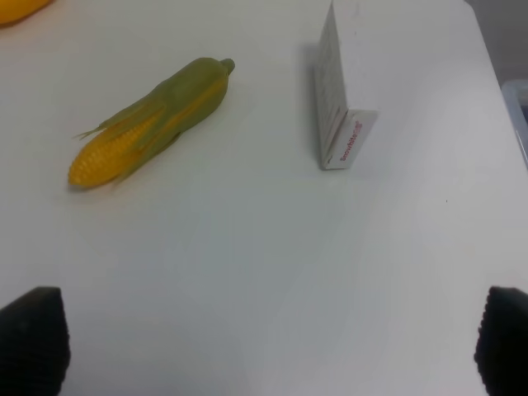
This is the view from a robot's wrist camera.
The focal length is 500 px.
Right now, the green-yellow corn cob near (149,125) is 359 millimeters from the gripper tips.
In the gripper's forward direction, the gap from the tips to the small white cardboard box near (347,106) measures 309 millimeters.
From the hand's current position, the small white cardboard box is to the right.
